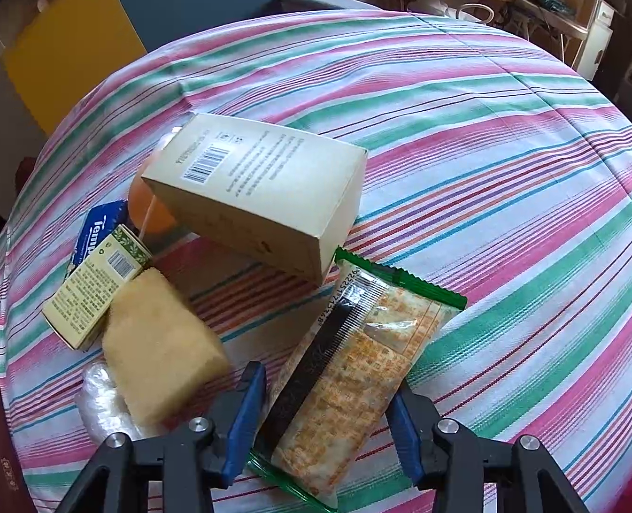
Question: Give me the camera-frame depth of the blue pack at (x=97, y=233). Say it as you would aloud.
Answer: sixteen centimetres

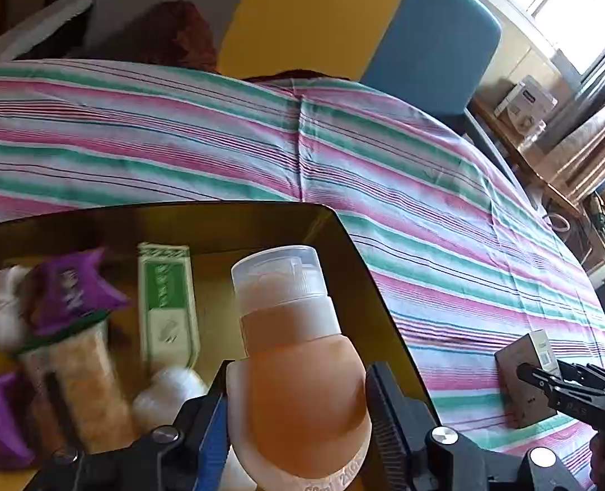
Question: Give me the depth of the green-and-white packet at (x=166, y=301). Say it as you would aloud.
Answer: eighteen centimetres

